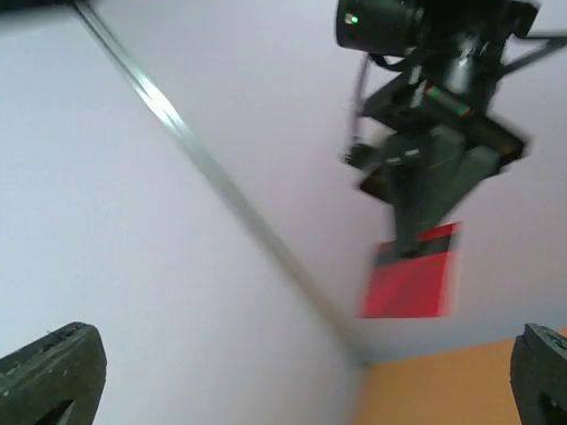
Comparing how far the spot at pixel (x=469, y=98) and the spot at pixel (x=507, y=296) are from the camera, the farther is the spot at pixel (x=507, y=296).
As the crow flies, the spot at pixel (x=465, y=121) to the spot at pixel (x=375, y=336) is 81.1 cm.
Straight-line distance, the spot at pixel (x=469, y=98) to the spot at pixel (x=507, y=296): 65.6 cm.
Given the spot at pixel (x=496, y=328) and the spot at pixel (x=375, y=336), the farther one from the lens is the spot at pixel (x=375, y=336).
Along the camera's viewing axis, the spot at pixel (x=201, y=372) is 71.5 cm out.
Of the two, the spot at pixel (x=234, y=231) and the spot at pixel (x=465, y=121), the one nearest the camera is the spot at pixel (x=465, y=121).
